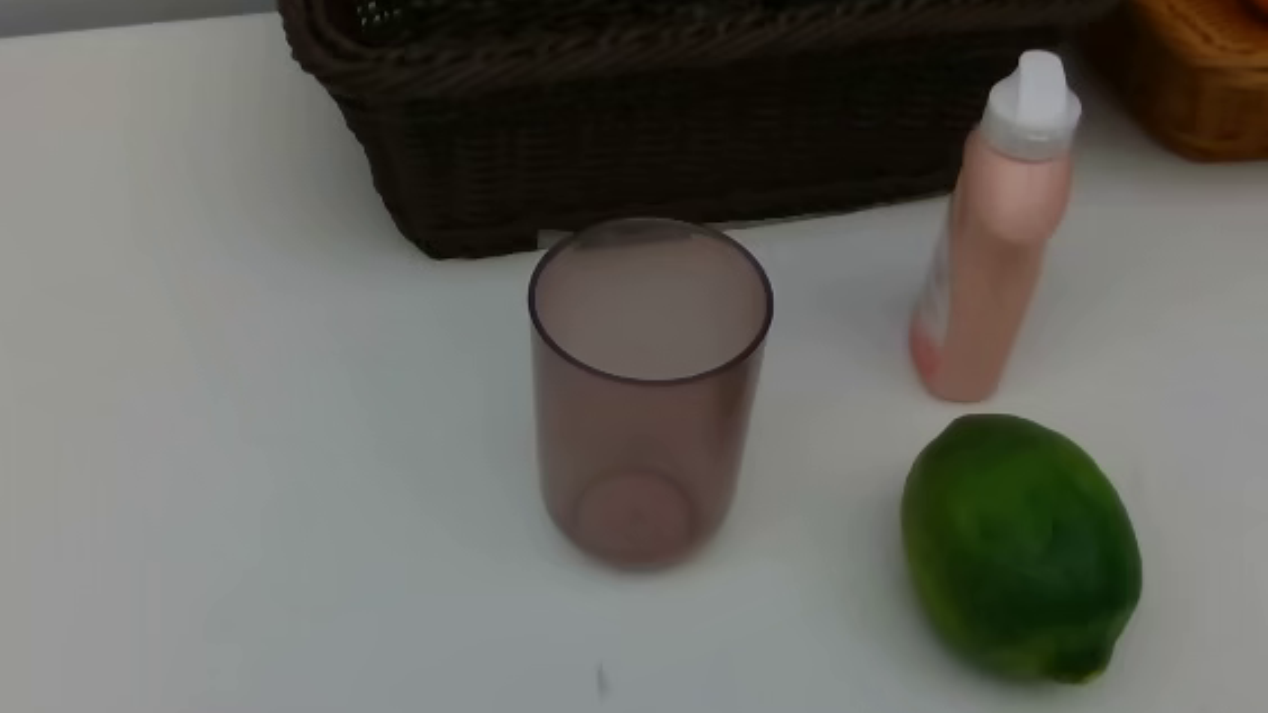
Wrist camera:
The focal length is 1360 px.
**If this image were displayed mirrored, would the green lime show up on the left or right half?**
left

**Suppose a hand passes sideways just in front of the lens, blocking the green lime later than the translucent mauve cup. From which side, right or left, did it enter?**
left

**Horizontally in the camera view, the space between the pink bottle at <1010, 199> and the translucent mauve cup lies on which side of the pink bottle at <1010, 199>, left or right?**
left

